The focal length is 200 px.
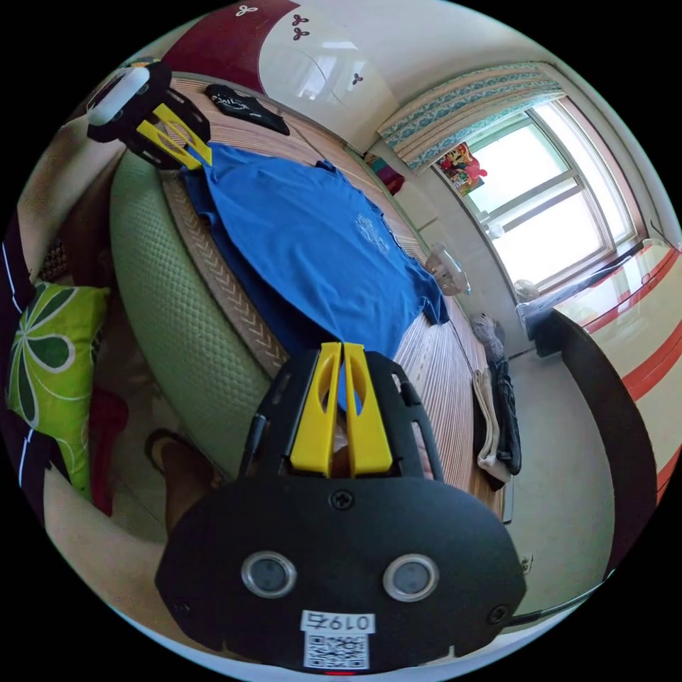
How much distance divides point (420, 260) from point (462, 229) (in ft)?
3.955

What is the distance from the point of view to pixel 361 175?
4.250ft

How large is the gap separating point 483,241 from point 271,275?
2551mm

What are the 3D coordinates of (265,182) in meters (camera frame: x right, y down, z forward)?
(-0.189, -0.381, 0.358)

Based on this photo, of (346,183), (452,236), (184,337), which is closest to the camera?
(184,337)

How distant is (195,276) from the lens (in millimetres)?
216

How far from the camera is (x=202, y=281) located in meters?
0.220

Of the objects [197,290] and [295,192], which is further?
[295,192]

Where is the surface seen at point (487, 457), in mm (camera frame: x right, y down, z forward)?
(542, 430, 572)

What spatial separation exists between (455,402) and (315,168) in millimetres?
991

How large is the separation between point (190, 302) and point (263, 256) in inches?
5.51

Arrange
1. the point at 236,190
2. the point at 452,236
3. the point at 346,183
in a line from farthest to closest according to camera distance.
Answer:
1. the point at 452,236
2. the point at 346,183
3. the point at 236,190

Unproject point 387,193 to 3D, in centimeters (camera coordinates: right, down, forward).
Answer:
(46.0, -164.6, 179.1)

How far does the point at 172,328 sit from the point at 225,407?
12.6 cm

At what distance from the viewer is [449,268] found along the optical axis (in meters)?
1.120

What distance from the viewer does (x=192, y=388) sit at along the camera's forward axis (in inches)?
8.42

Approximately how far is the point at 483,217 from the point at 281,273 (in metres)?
2.759

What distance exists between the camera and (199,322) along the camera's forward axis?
0.698ft

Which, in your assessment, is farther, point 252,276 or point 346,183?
point 346,183

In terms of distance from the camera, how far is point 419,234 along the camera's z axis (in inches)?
79.48

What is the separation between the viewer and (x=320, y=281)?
0.366 metres

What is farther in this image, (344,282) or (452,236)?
(452,236)

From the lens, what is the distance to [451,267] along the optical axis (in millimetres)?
1109
